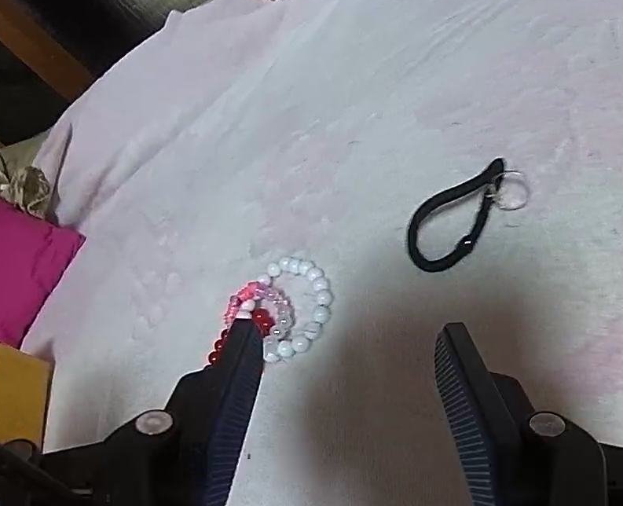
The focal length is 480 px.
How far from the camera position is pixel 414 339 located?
0.701 ft

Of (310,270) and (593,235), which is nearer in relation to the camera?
(593,235)

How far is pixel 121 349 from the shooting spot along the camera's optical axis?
37.4cm

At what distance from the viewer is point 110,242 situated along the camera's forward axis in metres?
0.51

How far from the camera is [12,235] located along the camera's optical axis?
586 mm

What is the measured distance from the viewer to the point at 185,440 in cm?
8.2

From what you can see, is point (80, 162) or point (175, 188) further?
point (80, 162)

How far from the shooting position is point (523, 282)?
19.2cm

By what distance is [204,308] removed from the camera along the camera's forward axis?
33.0 cm

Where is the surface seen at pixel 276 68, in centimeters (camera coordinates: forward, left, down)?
(47.2, 3.7, -18.8)

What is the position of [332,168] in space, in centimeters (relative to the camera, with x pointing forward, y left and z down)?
(31.6, -1.4, -5.5)

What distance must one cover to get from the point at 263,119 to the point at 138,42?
2.661ft

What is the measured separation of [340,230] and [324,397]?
100mm

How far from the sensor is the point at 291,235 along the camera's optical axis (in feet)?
1.02

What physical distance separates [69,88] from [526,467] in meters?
1.07

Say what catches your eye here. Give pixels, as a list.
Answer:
- key ring [452,221]

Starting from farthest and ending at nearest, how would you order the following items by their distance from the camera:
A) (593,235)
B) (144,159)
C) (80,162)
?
(80,162) → (144,159) → (593,235)
